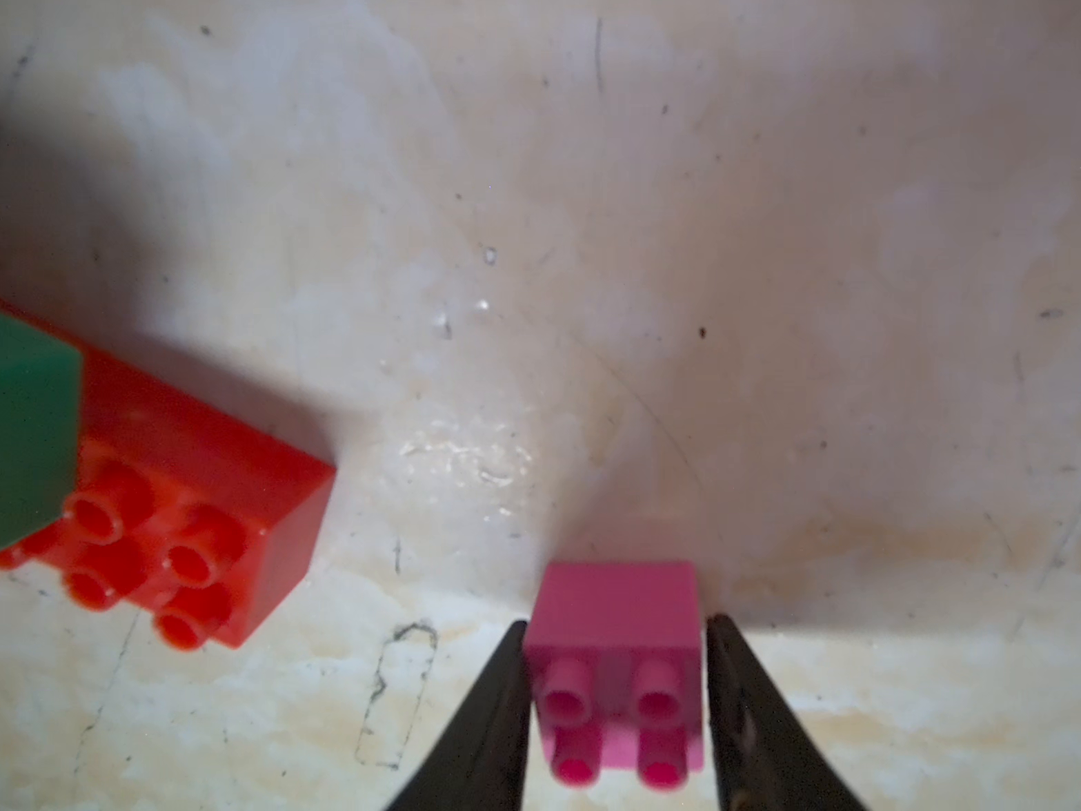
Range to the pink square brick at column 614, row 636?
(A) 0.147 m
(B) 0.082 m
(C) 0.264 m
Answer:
(B)
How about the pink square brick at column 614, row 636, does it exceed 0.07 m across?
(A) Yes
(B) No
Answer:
(B)
